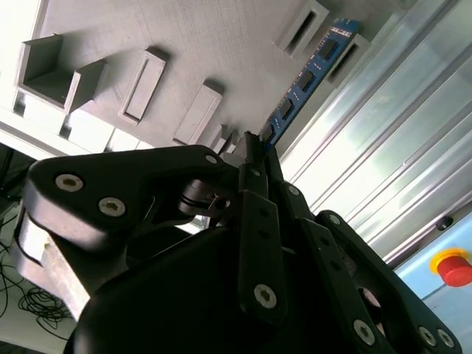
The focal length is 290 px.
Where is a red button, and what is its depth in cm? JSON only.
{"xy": [454, 269], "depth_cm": 26.8}
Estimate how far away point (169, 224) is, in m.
0.11
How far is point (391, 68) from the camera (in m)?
0.23
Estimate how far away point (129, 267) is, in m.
0.07
